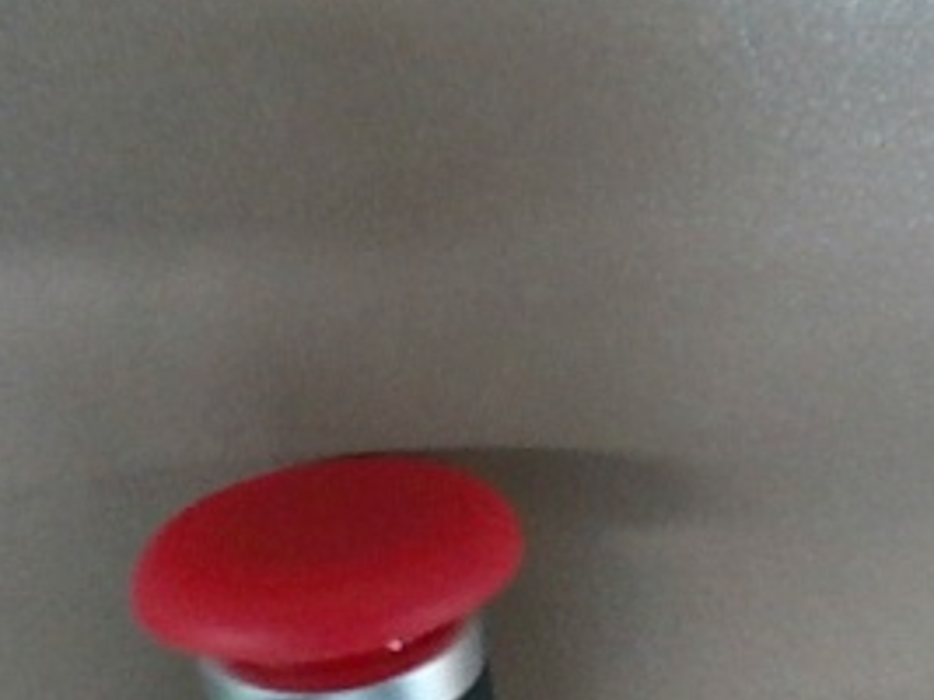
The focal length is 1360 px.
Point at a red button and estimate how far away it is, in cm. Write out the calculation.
Position in the image: (320, 579)
Opposite edges: (133, 596), (522, 553)
Apparent size = √((522 − 133)² + (596 − 553)²) = 391 px
Physical size ≈ 3.9 cm
Depth = focal length × physical size / apparent size = 1360 × 3.9 / 391 = 13.6 cm
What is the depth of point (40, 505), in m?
0.159
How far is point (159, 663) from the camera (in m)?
0.165
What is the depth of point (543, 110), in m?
0.144
